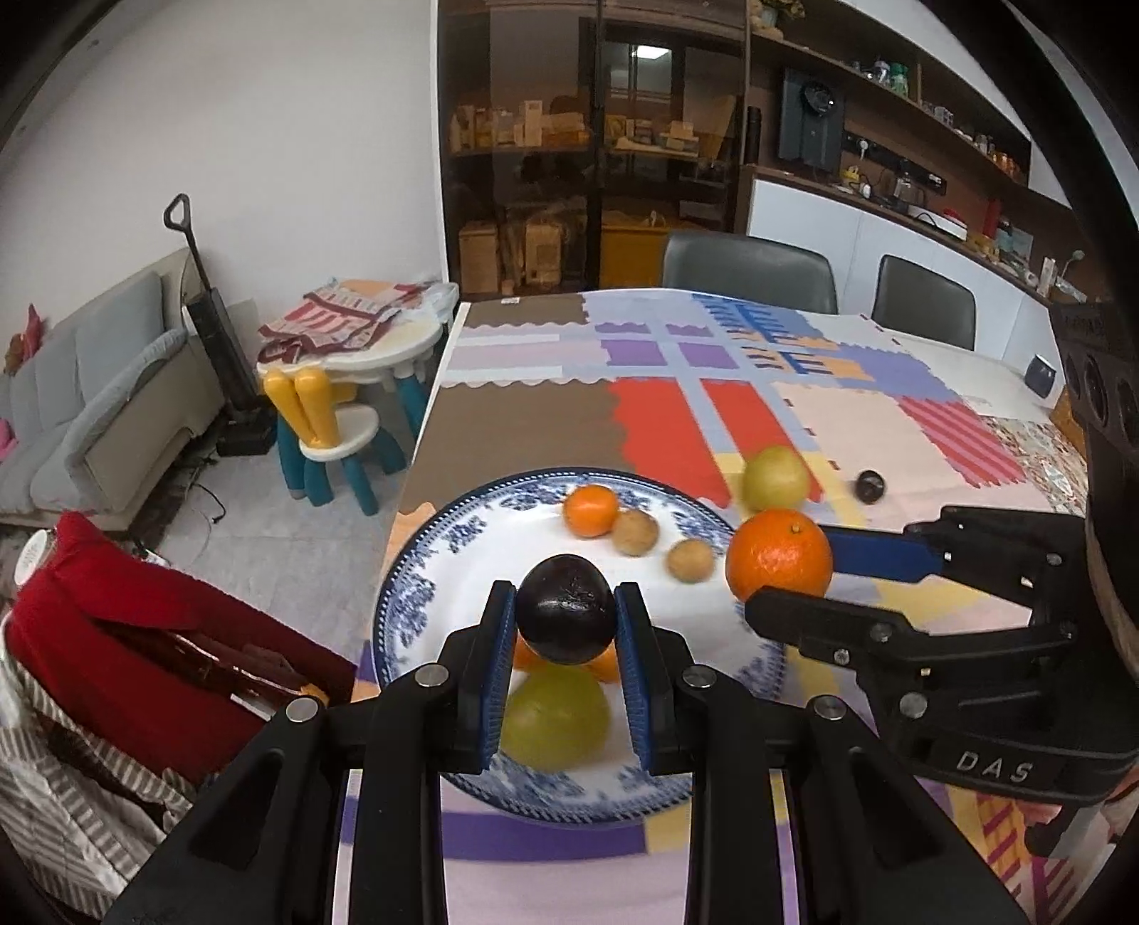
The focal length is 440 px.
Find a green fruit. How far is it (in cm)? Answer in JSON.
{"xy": [777, 479], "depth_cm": 25.8}
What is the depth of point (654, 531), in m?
0.247
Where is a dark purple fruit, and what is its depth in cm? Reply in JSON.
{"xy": [563, 605], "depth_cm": 10.7}
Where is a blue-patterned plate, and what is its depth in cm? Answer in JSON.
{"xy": [507, 525], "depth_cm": 26.7}
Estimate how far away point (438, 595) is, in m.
0.226
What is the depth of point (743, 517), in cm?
28.4
